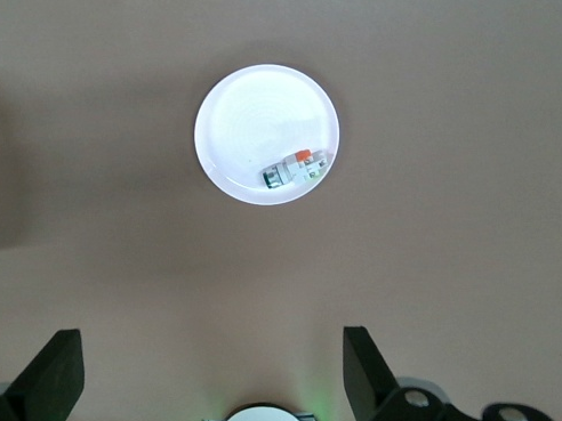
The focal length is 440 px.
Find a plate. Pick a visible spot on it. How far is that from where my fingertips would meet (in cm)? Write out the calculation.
Where the fingertips would meet: at (213, 335), depth ≈ 16.4 cm
Plate: at (266, 113), depth ≈ 57.0 cm
Forward = object depth - fingertip depth = 57.0 - 16.4 = 40.6 cm
Right of the fingertips ≈ 4.2 cm
Down from the fingertips ≈ -13.9 cm
Straight-line distance = √(forward² + right² + down²) = √(40.6² + 4.2² + (-13.9)²) = 43.1 cm
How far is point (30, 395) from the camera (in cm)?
11.4
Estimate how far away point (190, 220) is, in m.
0.625
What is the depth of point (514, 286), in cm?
64.5
